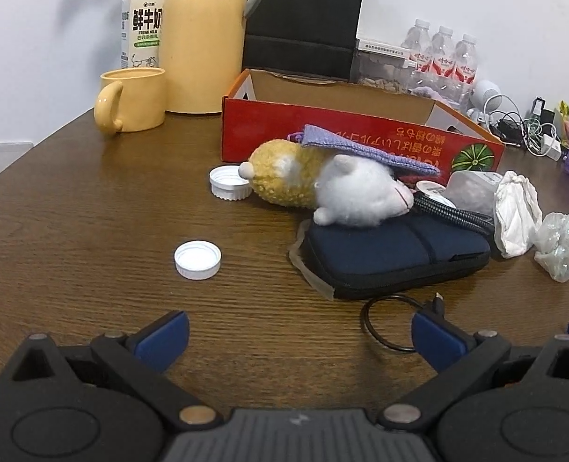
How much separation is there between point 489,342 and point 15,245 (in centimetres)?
29.9

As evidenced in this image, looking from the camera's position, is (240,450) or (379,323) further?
(379,323)

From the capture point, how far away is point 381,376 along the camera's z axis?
168 mm

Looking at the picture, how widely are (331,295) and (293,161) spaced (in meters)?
0.110

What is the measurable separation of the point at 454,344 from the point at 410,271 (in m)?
0.115

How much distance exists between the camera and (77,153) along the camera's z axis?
1.182 feet

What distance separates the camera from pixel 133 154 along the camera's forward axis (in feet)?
1.207

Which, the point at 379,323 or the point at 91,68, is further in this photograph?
the point at 91,68

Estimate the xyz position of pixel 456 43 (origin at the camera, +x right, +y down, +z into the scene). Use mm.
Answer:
(405, -448, 670)

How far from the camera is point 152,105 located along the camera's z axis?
0.429 metres

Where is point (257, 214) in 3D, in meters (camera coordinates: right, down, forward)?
(-0.022, -0.013, 0.286)

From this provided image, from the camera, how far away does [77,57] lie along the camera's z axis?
2.195ft

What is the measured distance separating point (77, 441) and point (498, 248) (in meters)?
0.309

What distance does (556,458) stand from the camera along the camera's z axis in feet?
0.117

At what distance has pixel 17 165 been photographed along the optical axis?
0.323 metres

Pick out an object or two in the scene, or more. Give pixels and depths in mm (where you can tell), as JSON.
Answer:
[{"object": "white cap", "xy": [198, 260], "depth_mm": 215}, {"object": "plush toy", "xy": [327, 189], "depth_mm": 217}, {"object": "red box", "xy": [350, 135]}, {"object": "table", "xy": [69, 219], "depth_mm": 251}]

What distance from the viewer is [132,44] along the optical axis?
51.6cm

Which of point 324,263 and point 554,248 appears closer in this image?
point 324,263
